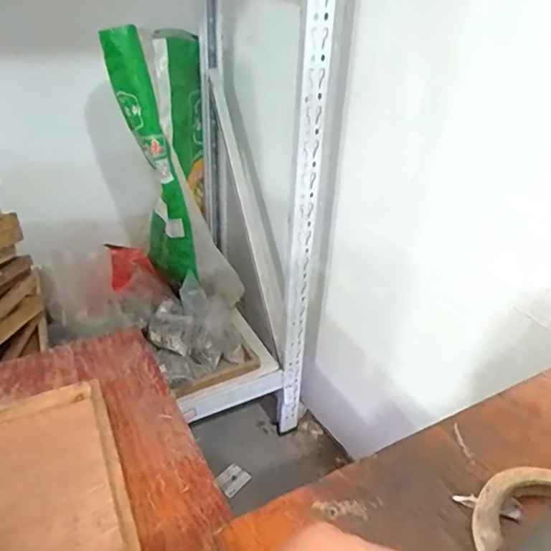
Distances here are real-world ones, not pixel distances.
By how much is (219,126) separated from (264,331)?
0.652 meters

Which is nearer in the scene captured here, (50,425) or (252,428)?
(50,425)

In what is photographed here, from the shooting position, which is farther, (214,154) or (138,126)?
(214,154)

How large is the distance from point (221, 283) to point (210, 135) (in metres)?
0.383

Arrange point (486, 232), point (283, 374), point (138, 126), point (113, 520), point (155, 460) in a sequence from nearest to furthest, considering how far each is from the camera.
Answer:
point (113, 520) < point (155, 460) < point (486, 232) < point (138, 126) < point (283, 374)

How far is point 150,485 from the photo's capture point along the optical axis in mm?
580

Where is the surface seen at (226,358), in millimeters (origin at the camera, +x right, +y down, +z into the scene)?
(-115, 193, 1180)

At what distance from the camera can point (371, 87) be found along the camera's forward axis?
86.3cm

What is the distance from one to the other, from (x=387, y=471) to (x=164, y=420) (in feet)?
1.229

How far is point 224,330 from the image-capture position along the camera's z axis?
1162 millimetres

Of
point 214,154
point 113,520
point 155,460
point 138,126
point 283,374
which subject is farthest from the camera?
point 214,154

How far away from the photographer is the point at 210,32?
1195 mm

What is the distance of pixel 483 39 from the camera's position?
670 millimetres

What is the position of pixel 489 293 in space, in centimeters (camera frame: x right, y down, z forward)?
(31.6, 2.6, 74.7)

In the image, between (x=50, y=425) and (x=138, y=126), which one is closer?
(x=50, y=425)

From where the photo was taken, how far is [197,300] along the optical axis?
1.098 metres

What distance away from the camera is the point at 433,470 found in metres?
0.363

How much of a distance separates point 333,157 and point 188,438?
62.4 cm

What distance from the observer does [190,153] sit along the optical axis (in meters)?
1.306

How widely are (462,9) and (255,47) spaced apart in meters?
0.657

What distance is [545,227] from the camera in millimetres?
703

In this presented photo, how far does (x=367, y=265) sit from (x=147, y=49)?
652 mm

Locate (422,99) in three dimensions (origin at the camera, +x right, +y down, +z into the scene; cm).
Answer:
(22.9, -27.5, 79.1)
